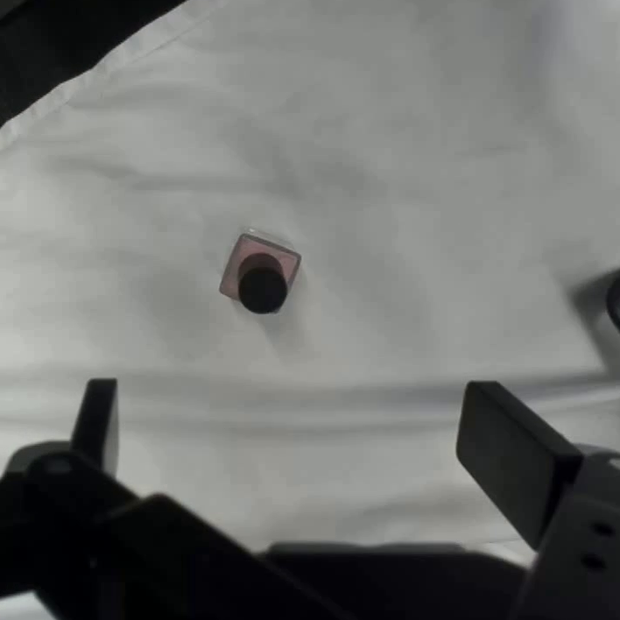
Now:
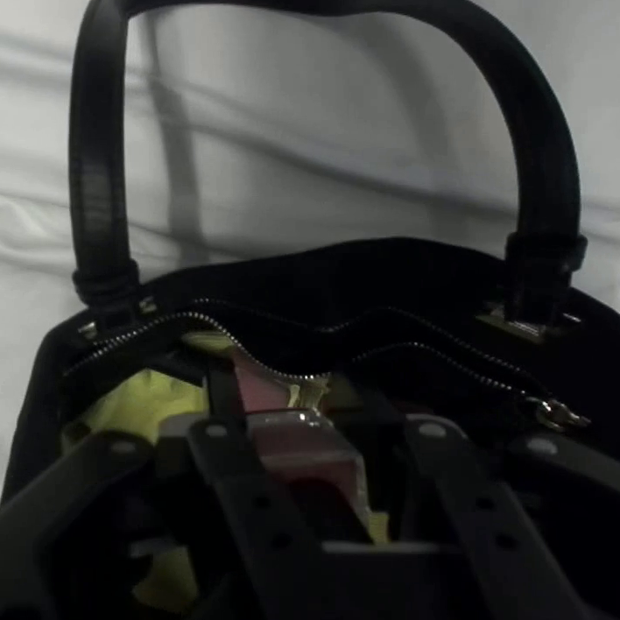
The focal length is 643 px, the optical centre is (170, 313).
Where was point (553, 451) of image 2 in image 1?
on the gripper
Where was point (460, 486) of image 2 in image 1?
on the gripper
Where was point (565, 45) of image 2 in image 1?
out of view
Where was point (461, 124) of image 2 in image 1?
out of view
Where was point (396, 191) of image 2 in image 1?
out of view
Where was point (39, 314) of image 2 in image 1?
out of view
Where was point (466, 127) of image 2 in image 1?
out of view
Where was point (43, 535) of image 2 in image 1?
on the gripper
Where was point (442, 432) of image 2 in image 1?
on the gripper
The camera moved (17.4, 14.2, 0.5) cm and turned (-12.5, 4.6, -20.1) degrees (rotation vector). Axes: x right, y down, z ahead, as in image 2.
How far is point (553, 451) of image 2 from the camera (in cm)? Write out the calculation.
Same point in image 1: it moves with the camera, so can't triangulate
Depth by eye ~ 11.7 cm
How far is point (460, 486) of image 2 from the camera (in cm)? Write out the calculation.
Same point in image 1: it moves with the camera, so can't triangulate
Depth by eye ~ 10.2 cm
